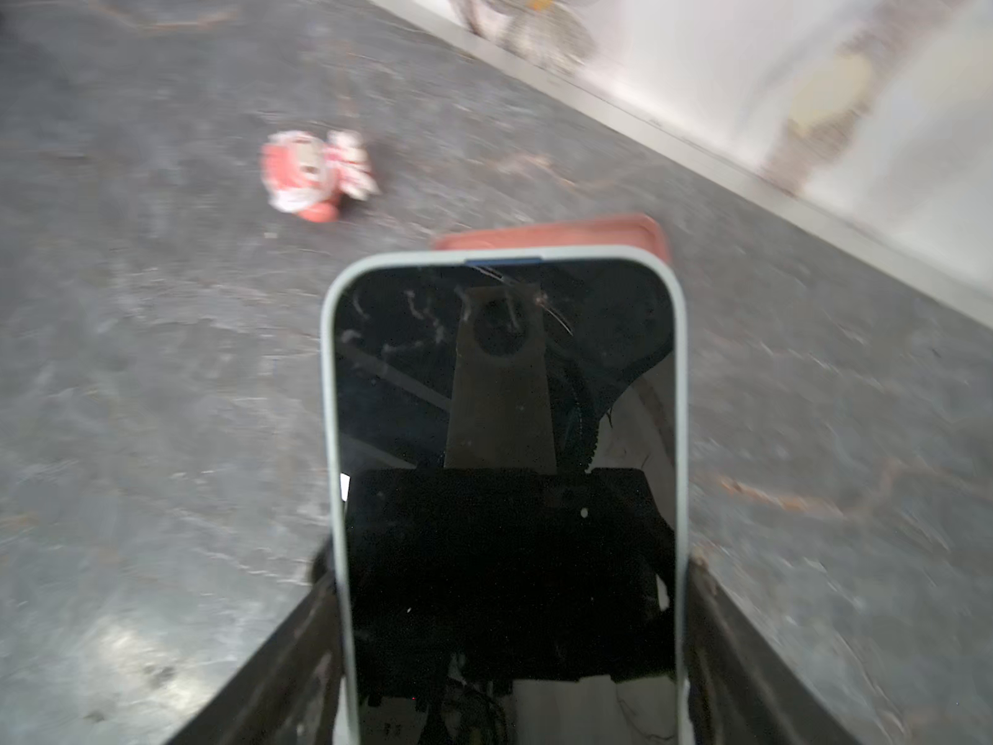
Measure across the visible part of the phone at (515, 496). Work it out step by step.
Real span ≈ 7.3 cm
Endpoints: (330, 500), (685, 494)
Apparent span = √((685 - 330)² + (500 - 494)²) = 355 px
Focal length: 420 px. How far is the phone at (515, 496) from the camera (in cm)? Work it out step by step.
Distance = focal length · real span / apparent span = 420 · 7.3 / 355 = 8.6 cm
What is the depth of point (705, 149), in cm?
32.9
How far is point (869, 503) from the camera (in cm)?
24.0
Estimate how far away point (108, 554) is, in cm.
22.5
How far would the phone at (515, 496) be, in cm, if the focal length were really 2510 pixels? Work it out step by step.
Distance = focal length · real span / apparent span = 2510 · 7.3 / 355 = 51.6 cm
